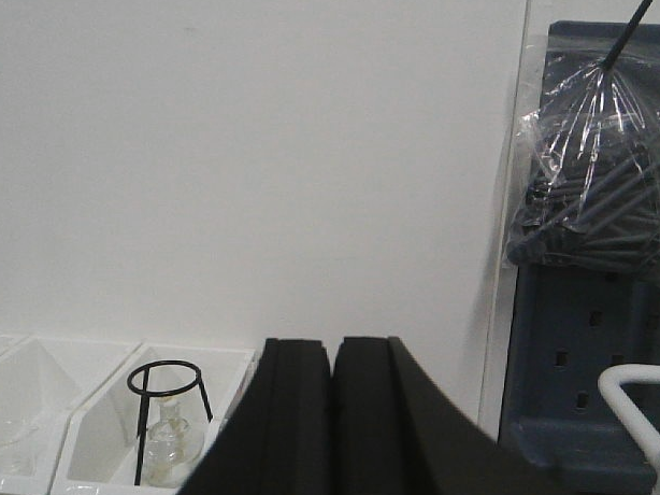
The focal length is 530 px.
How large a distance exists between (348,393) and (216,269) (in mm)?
632

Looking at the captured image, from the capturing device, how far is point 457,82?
0.639 metres

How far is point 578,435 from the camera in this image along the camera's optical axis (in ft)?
2.207

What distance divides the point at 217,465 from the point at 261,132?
2.025 ft

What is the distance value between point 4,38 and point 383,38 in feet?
1.524

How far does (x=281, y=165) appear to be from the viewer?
2.204 feet

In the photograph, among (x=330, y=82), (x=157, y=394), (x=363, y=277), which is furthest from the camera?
(x=363, y=277)

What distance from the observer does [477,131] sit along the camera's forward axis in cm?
65.0

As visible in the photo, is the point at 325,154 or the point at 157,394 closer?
the point at 157,394

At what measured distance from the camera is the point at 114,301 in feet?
2.389

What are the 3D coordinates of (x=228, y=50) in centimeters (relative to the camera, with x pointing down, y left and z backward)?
(-24.0, 12.3, -64.4)

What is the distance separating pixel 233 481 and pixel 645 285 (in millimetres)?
698

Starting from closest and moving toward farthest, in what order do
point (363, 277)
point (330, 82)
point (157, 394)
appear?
1. point (157, 394)
2. point (330, 82)
3. point (363, 277)

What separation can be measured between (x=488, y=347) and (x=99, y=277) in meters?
0.525

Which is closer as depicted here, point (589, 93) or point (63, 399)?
point (589, 93)

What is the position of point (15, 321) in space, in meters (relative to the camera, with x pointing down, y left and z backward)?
(0.102, 0.434, -0.744)

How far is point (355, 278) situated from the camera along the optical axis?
0.700 metres

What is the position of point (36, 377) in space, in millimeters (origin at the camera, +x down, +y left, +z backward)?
(175, 398, -731)

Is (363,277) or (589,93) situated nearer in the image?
(589,93)

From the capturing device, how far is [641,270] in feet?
1.938

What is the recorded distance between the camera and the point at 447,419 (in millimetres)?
85

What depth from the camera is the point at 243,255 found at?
70.2 cm

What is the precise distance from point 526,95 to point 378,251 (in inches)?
10.11
